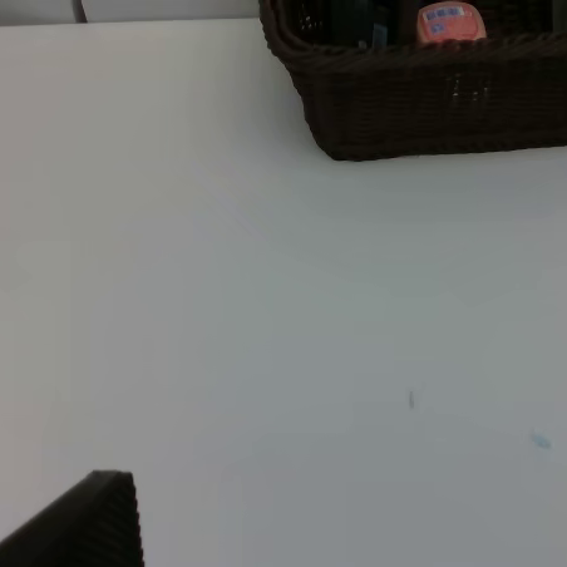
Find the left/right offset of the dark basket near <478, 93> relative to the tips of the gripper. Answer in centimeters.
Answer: 5.2 centimeters to the right
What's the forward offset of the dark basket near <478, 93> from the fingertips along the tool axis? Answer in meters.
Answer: 0.255 meters
